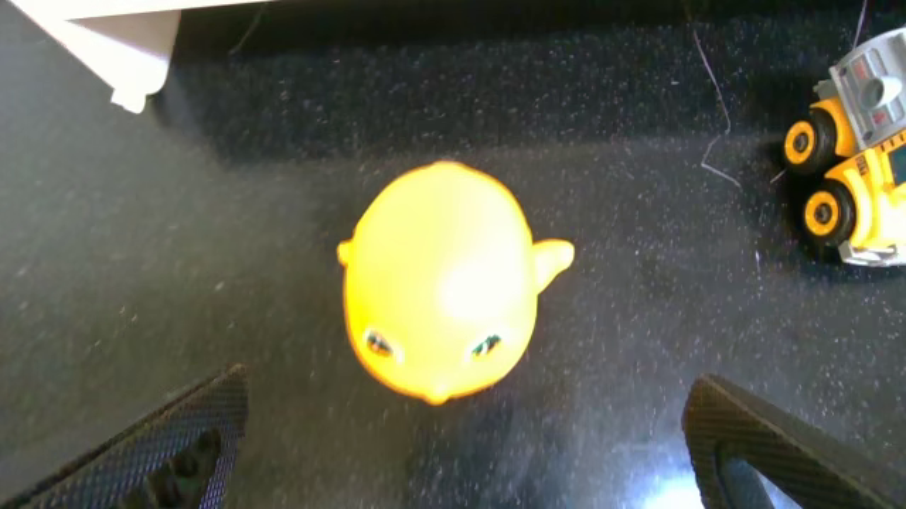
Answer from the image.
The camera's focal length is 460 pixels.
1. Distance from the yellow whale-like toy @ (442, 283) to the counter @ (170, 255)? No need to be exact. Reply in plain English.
The real-world distance between the counter @ (170, 255) and the yellow whale-like toy @ (442, 283) is approximately 9 inches.
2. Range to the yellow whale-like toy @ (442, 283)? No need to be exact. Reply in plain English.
Measured from the camera, the yellow whale-like toy @ (442, 283) is 5 inches away.
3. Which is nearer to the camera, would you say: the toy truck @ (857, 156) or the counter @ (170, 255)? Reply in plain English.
In this photo, of the toy truck @ (857, 156) and the counter @ (170, 255), the one closer to the camera is the toy truck.
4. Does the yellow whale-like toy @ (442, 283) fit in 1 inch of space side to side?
No.
